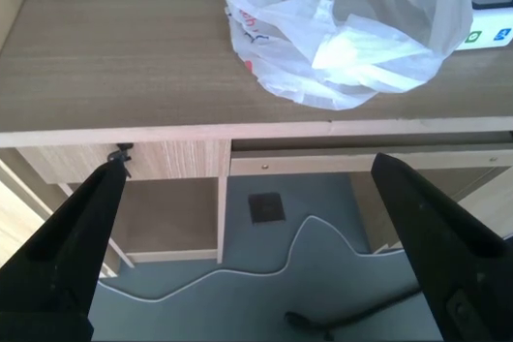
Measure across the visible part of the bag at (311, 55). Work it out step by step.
Actual span ~ 23.5 cm
Edge pixels: (238, 55), (448, 55)
Span in the image = 448 - 238 = 210 px
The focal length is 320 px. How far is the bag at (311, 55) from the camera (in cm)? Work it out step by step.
Distance from the camera = focal length * actual span / span in the image = 320 * 23.5 / 210 = 35.8 cm
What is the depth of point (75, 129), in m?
0.372
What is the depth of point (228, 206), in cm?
109.0
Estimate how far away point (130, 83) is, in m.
0.412
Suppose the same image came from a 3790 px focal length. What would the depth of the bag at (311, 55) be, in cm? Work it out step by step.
Distance from the camera = focal length * actual span / span in the image = 3790 * 23.5 / 210 = 424.1 cm
